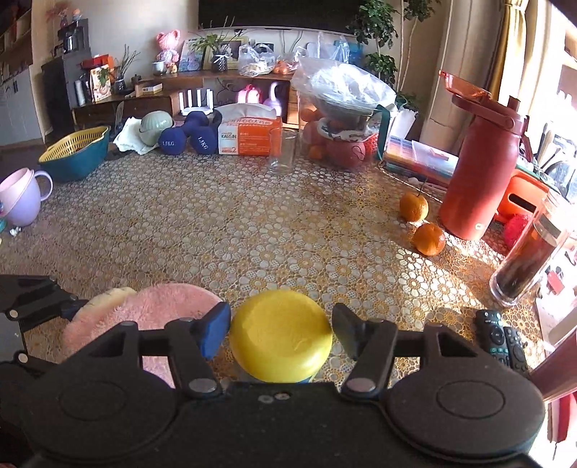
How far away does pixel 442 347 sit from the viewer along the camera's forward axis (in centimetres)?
7.5

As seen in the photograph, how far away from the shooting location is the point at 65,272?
28.7 cm

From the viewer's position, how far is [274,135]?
46.0 centimetres

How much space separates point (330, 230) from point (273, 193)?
123mm

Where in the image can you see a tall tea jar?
(530, 255)

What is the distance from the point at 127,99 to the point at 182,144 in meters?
1.662

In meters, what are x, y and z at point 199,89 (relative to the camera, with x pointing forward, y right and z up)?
(1.658, -0.612, 1.142)

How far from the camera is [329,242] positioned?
36.6cm

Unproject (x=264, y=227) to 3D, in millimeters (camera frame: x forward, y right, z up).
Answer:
(379, -26, 25)

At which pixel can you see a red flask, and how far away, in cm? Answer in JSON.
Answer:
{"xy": [476, 172], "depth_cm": 32.9}

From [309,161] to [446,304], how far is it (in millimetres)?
381

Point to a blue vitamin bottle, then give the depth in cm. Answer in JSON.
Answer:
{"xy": [281, 335], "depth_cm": 12.9}

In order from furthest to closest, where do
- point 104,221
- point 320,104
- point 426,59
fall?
point 426,59 > point 320,104 > point 104,221

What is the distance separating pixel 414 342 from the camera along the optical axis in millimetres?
82

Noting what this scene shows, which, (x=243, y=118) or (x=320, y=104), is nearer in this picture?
(x=320, y=104)

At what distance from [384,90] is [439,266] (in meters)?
0.361

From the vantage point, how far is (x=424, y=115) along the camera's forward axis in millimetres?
1467

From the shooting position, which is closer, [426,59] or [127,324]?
[127,324]

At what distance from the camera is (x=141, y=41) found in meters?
1.521

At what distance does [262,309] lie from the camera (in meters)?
0.139

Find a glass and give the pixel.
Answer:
(283, 151)
